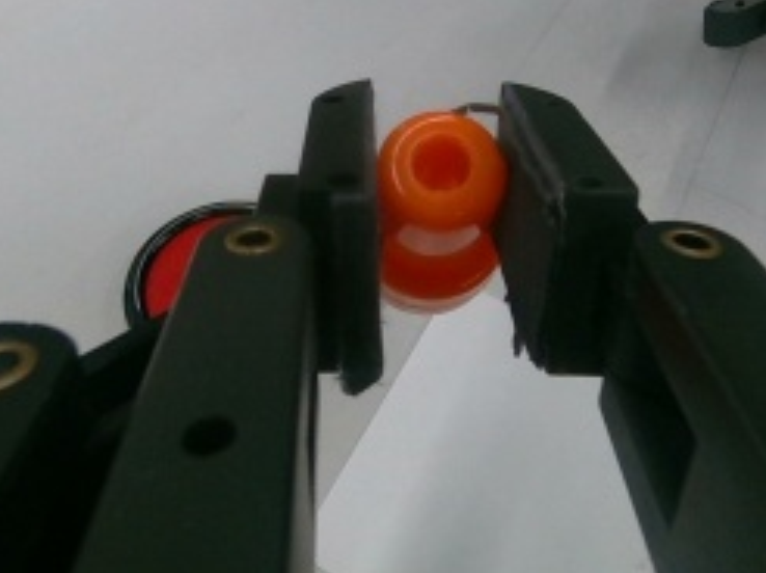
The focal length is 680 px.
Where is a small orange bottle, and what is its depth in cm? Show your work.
Pixel: (440, 169)
Endpoints: (442, 113), (442, 309)
Size in pixels = 309 - 113 = 196 px
Actual size ~ 3.2 cm
Depth = focal length * actual size / size in pixels = 680 * 3.2 / 196 = 11.1 cm
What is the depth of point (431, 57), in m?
0.32
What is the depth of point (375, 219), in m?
0.08
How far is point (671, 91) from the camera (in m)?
0.33
